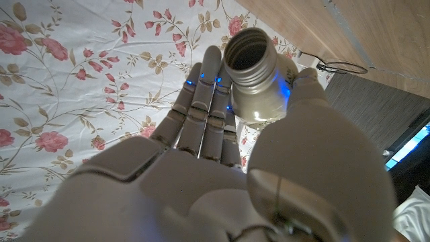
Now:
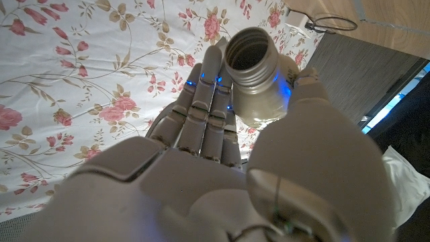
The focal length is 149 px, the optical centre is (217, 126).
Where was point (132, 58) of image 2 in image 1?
[161, 95]
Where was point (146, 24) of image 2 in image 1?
[176, 68]
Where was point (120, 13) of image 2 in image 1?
[157, 61]
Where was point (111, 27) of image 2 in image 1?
[148, 71]
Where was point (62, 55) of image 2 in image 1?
[108, 93]
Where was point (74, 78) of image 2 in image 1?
[113, 111]
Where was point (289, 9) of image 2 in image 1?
[301, 52]
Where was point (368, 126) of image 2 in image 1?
[391, 161]
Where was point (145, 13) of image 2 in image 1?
[176, 61]
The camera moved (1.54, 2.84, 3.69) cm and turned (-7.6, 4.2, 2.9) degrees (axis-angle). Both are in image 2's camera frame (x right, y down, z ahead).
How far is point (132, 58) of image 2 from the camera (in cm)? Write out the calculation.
Match in image 1: (161, 95)
Lens distortion: small, but non-square pixels can throw off triangulation
Depth by eye ≈ 40.6 cm
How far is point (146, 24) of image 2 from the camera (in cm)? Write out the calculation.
Match in image 1: (176, 68)
Lens distortion: small, but non-square pixels can throw off triangulation
Depth by eye ≈ 37.9 cm
